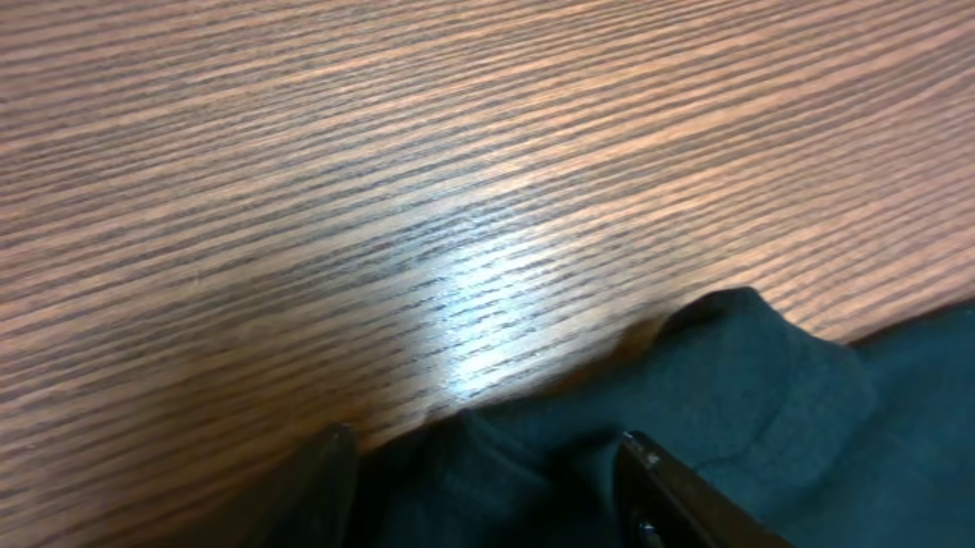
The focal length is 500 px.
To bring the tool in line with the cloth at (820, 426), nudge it right.
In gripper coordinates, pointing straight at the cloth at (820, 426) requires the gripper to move down.
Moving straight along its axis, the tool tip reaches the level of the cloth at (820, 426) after 2.9 centimeters.
